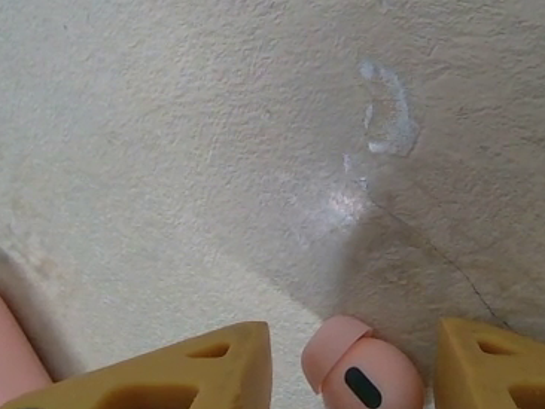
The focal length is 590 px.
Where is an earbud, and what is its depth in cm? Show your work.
Location: (362, 385)
Opposite edges: (320, 394), (423, 389)
Size in the image = sqrt((423 - 320)**2 + (394 - 389)**2) = 103 px
True size ~ 1.6 cm
Distance from the camera = focal length * true size / size in the image = 590 * 1.6 / 103 = 9.2 cm
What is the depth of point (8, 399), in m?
0.14
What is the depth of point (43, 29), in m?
0.12
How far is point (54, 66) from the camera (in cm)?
12.5
